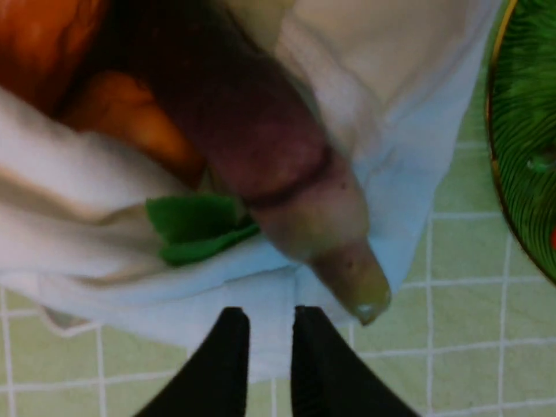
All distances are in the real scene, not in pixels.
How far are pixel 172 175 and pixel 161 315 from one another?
52 mm

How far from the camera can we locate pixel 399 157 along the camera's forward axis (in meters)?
0.15

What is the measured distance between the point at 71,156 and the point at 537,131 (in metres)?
0.26

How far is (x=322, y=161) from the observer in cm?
14.8

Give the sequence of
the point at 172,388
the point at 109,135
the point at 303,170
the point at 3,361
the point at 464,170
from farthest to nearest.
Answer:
the point at 464,170
the point at 3,361
the point at 109,135
the point at 303,170
the point at 172,388

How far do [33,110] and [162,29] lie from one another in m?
0.05

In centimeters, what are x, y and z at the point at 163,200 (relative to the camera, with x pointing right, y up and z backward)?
(-3.7, 0.3, -16.7)

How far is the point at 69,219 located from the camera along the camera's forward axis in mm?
164

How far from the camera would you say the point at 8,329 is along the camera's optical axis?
0.898ft

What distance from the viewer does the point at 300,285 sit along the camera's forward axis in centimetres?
17.3

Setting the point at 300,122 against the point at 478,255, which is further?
the point at 478,255

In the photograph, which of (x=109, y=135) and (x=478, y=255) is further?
(x=478, y=255)

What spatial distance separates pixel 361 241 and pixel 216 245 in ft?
0.15

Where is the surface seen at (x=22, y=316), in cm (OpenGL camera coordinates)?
(-13.6, -5.8, -27.5)

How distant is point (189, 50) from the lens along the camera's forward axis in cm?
17.0

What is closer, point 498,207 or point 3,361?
point 3,361

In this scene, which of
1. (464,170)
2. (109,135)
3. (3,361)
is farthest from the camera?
(464,170)

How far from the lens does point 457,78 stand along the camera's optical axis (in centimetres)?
14.4

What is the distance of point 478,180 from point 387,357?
0.12 metres

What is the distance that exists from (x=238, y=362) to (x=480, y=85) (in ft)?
0.88

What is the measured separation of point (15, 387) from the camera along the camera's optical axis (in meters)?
0.28

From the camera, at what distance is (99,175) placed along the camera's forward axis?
6.44 inches

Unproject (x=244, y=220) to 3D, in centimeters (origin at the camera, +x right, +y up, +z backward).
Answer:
(-1.1, -0.4, -16.9)
